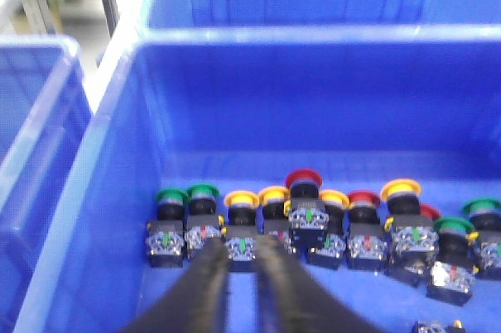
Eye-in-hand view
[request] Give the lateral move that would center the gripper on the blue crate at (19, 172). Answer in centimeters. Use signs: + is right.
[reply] -14.9
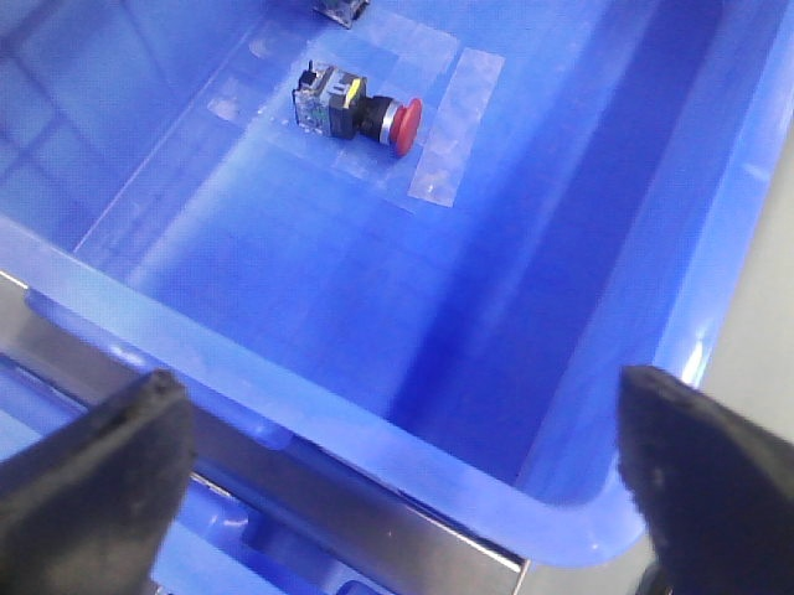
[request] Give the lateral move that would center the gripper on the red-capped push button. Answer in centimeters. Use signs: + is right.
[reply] +1.2
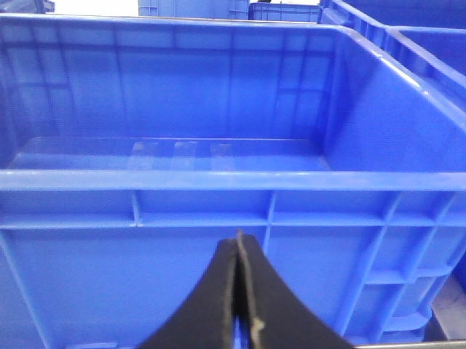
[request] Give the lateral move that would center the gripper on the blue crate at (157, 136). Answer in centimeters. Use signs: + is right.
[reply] -10.1
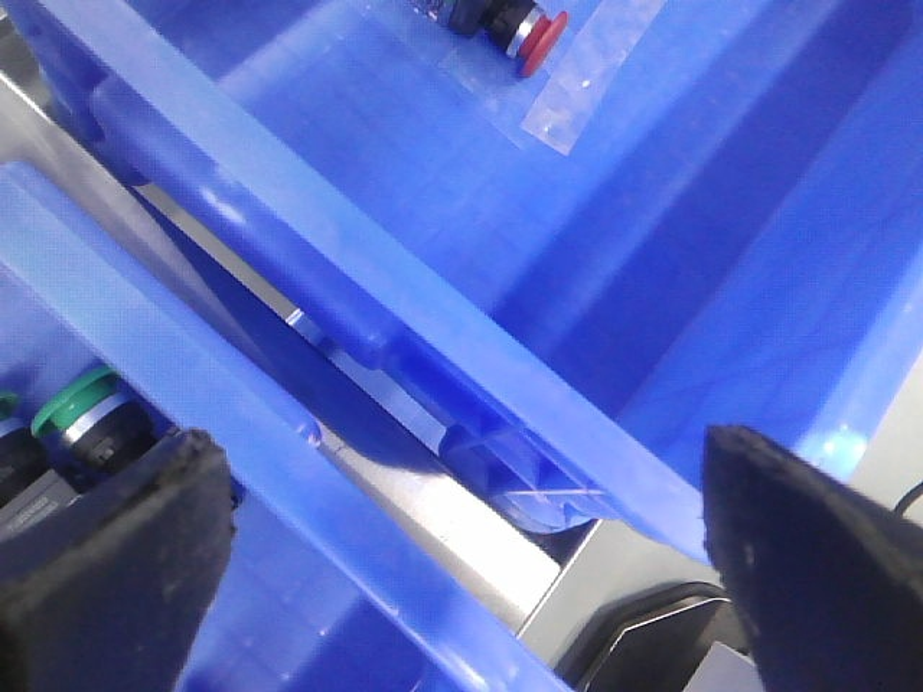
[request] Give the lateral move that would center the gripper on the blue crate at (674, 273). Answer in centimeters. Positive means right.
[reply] +11.7
